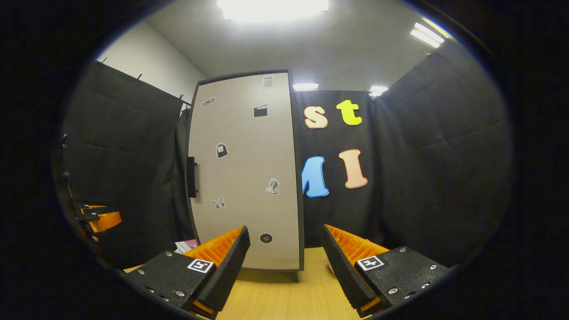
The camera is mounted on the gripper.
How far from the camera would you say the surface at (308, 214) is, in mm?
900 mm, roughly.
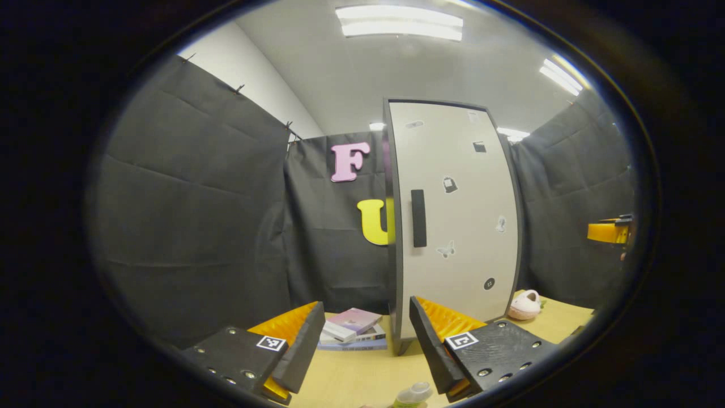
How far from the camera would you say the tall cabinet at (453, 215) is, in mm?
418 mm, roughly.
